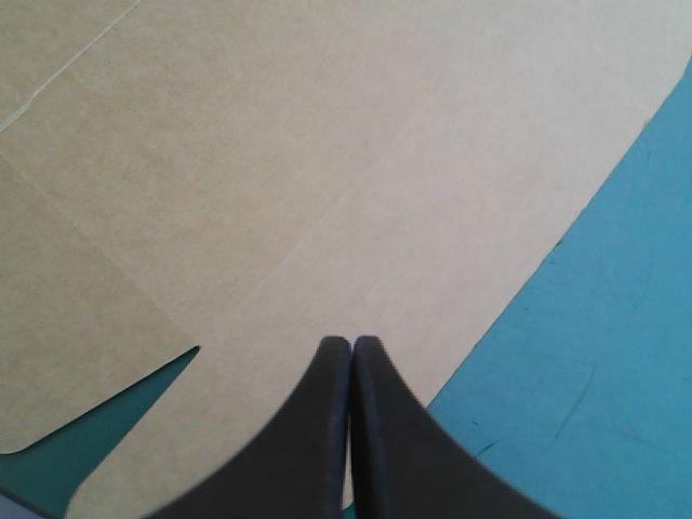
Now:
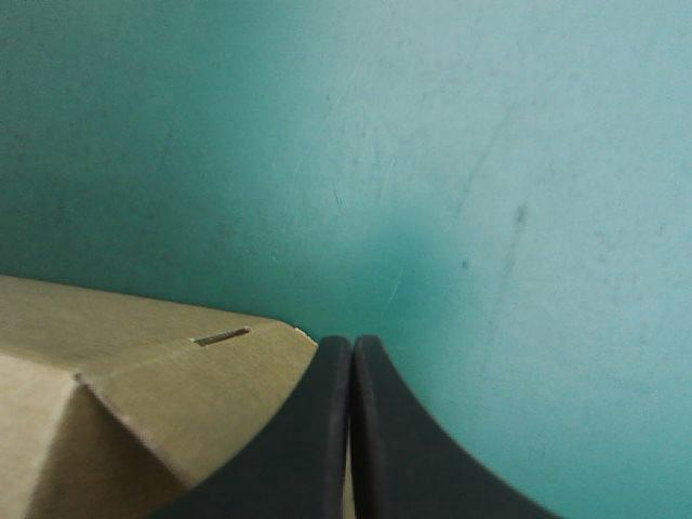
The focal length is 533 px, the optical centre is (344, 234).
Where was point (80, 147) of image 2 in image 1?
out of view
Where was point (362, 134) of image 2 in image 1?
out of view
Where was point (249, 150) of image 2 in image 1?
out of view
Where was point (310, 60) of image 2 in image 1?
out of view
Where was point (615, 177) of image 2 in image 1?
out of view
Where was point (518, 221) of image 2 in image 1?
out of view
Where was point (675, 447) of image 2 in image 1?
out of view
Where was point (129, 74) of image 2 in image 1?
out of view
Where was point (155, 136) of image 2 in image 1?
out of view
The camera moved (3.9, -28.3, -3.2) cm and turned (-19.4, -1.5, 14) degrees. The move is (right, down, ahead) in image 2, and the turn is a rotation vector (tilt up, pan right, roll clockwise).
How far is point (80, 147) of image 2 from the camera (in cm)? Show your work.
Match in image 1: out of view, so can't triangulate
Estimated depth: about 29.8 cm
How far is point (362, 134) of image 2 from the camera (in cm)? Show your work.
Match in image 1: out of view, so can't triangulate
Estimated depth: about 28.2 cm
